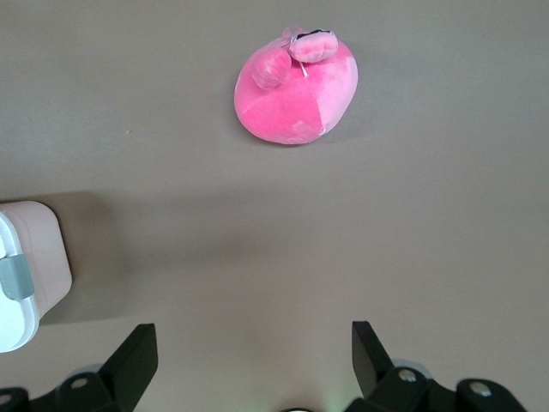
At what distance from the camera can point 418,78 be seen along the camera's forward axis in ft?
1.81

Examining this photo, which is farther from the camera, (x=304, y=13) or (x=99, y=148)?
(x=99, y=148)

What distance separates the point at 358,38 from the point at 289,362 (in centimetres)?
61.3

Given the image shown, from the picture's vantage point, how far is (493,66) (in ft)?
1.78

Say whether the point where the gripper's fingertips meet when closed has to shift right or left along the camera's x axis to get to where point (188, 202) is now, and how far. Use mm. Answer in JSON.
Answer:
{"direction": "left", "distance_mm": 150}

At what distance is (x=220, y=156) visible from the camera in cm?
58.6

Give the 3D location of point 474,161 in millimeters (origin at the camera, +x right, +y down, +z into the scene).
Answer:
(346, -80, 576)

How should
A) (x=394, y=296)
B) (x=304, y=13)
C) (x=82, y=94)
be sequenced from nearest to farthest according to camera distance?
(x=304, y=13), (x=82, y=94), (x=394, y=296)

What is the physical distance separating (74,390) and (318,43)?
0.39 meters

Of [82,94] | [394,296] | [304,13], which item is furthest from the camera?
[394,296]

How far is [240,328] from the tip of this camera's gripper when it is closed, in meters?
0.52

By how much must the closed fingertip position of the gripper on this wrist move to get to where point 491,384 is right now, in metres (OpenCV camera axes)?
(0.078, -0.004, -0.061)

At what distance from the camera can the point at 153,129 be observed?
57.9 centimetres

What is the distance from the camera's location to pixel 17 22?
549 millimetres

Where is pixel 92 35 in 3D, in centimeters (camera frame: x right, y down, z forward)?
(-30.8, -28.7, 54.9)

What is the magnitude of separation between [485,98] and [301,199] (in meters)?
0.35

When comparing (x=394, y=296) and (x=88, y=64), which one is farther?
(x=394, y=296)

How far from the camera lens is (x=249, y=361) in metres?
0.67

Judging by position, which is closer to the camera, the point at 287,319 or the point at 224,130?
the point at 224,130

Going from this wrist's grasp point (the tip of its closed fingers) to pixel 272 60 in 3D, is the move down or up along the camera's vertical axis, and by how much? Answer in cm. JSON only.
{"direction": "up", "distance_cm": 23.2}

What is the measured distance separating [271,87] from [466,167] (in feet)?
1.25

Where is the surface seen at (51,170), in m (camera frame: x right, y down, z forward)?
(-0.409, -0.067, 0.598)

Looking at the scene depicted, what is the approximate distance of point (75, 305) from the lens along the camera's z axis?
653mm

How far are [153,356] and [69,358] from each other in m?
0.67

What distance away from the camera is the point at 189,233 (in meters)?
0.62

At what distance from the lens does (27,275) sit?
489 millimetres

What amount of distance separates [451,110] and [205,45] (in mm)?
428
